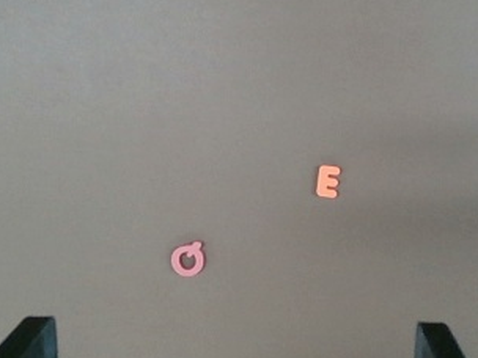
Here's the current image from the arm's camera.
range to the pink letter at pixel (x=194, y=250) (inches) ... 24.4
